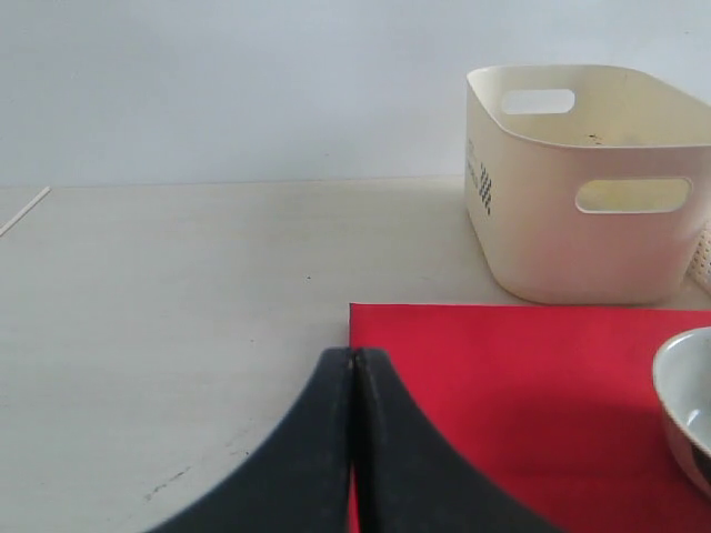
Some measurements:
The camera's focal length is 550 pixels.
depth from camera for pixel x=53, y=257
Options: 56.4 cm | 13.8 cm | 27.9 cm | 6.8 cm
56.4 cm
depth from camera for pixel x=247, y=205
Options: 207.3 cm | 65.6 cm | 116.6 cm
65.6 cm
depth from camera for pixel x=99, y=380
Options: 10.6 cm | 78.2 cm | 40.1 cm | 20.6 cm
40.1 cm
